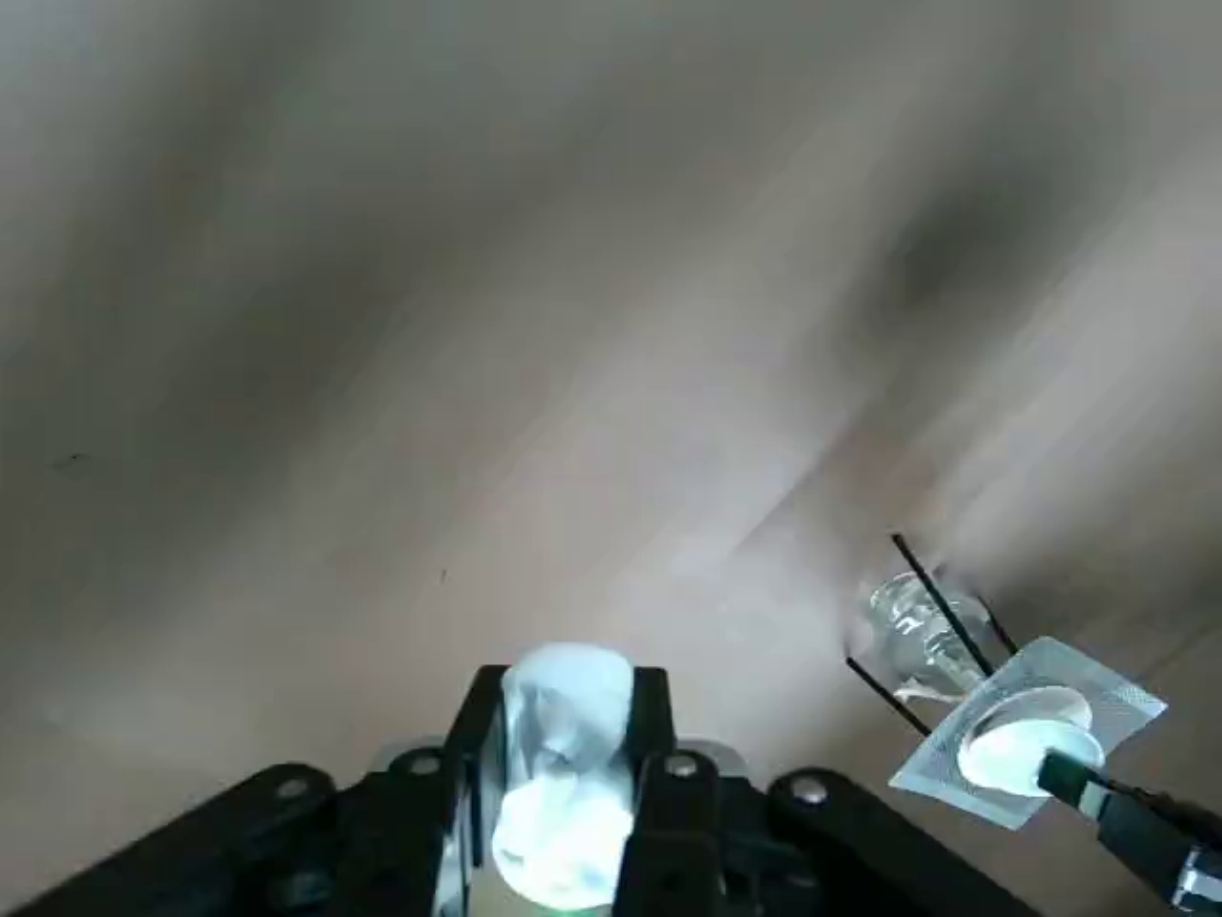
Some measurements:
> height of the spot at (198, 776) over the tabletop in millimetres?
Approximately 0 millimeters.
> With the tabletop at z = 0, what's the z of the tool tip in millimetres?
Approximately 268 millimeters.
